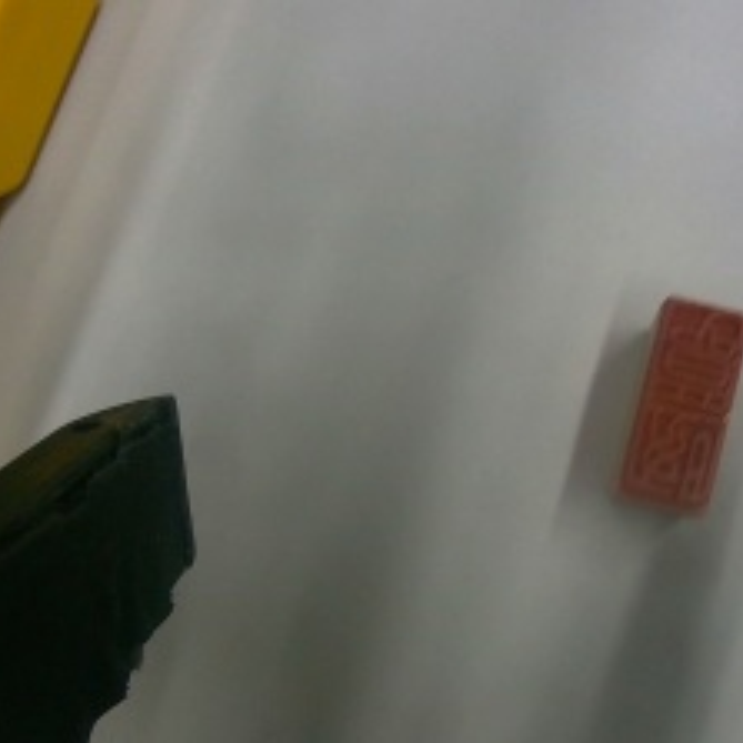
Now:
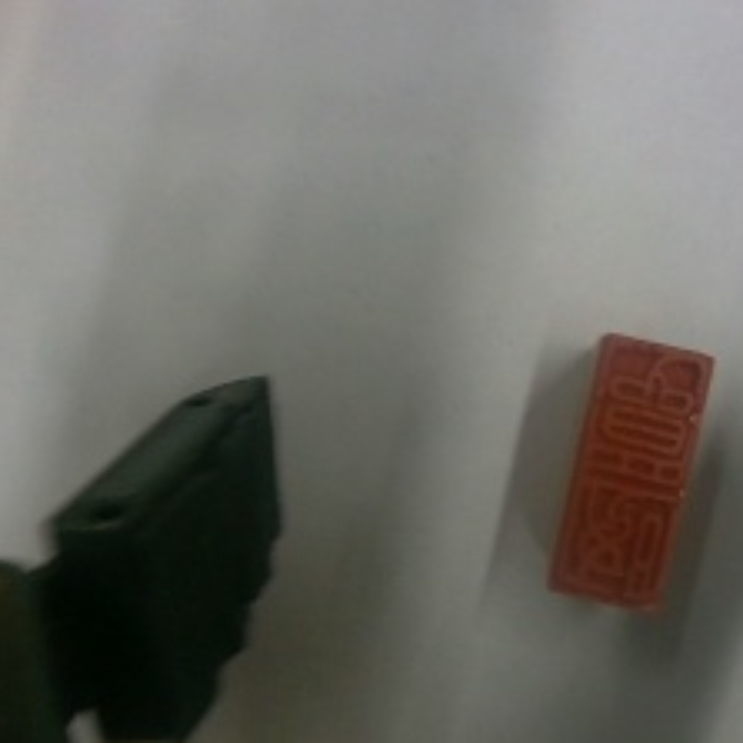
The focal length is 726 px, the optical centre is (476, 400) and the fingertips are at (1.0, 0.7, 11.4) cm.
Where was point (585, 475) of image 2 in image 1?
[649, 402]
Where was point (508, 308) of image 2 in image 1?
[586, 280]
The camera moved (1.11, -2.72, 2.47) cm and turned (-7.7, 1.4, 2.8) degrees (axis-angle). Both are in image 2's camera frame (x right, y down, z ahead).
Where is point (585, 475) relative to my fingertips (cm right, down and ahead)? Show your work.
Same point in image 1: (649, 402)
Lens distortion: small
Corrected for the turn = (649, 402) rotated by (7.7, -1.4, -2.8) degrees = (629, 296)
Parallax in y = 296 − 475 = -179 px
Pixels from centre = 296 − 400 = -104 px
Depth = (focal length × move down − pixels from centre × move ahead) / parallax = (726 × (-2.72) − (-104) × 2.47) / (-179) = (-1974.72 − (-256.88)) / (-179) = -1717.84 / (-179) = 9.6 cm
Right of the camera = (x − centre x) × depth / focal length = (585 − 476) × 9.6 / 726 = 1.4 cm
Down from the camera = (y − centre y) × depth / focal length = (475 − 400) × 9.6 / 726 = 1.0 cm
From the fingertips = (right, down, depth) − fingertips = (1.4, 1.0, 9.6) − (1.0, 0.7, 11.4) = (0.4, 0.3, -1.8) cm
Between the fingers? yes
